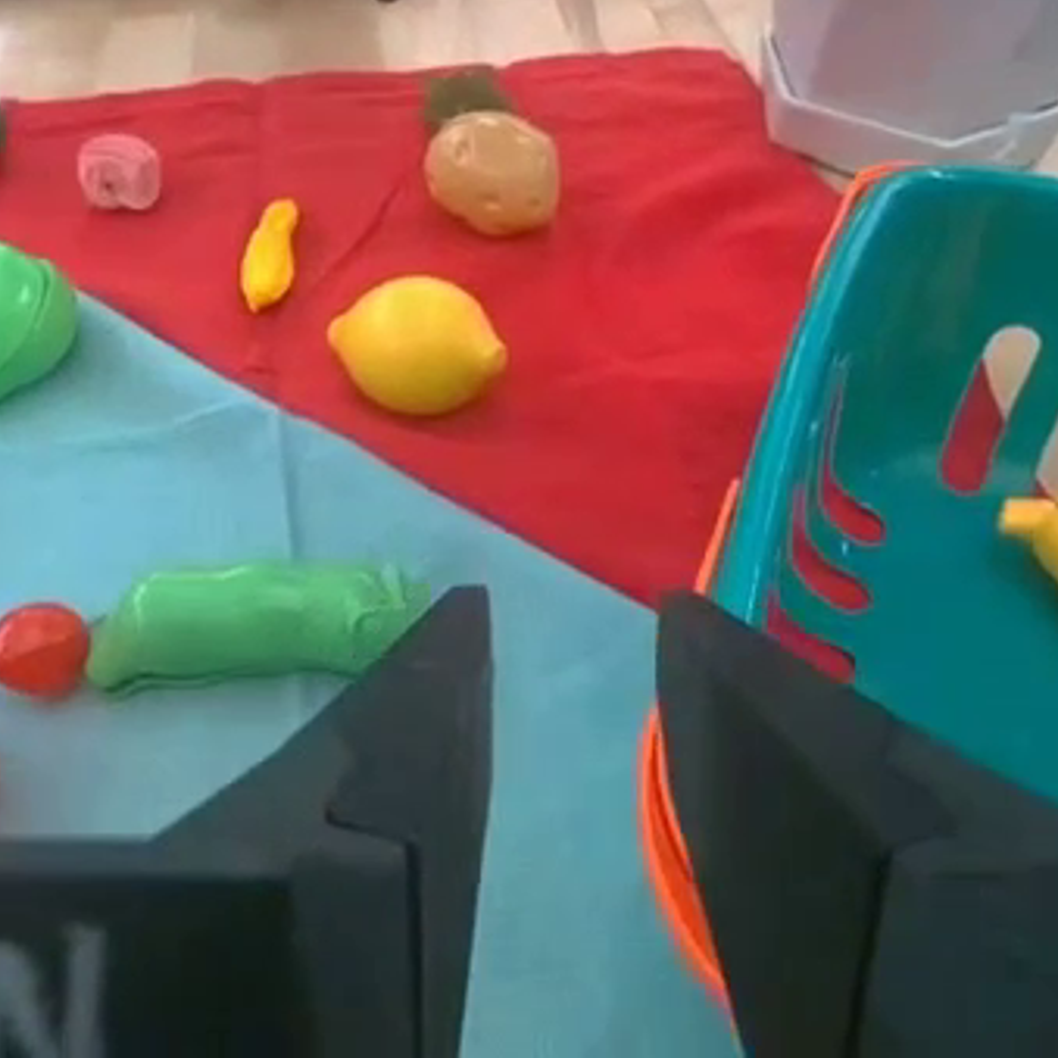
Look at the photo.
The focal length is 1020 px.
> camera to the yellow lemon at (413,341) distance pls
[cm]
31.5 cm
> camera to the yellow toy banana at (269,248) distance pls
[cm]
37.8 cm
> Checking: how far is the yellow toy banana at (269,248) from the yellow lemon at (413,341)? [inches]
3.8 in
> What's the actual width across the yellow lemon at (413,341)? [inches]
1.9 in
